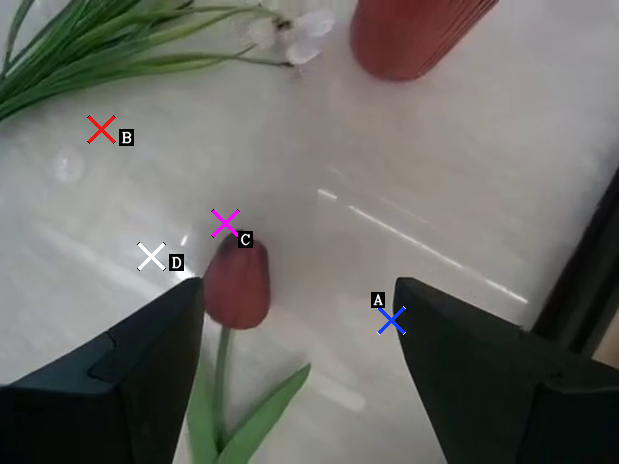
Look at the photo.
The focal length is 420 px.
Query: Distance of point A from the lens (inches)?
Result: 8.9
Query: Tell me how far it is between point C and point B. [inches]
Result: 3.3
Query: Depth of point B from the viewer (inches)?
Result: 8.5
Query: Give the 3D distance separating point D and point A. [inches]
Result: 5.2
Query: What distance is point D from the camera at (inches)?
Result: 8.6
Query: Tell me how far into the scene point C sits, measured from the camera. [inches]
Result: 8.7
